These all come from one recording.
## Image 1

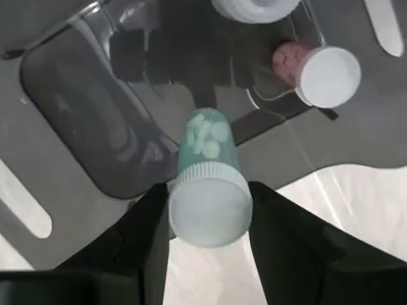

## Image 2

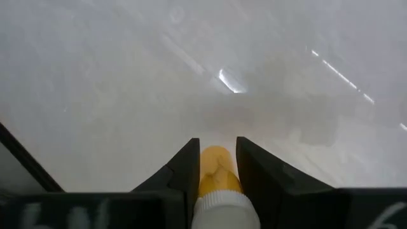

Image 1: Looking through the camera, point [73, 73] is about 19.6cm away.
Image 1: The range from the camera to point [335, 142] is 22.3cm.
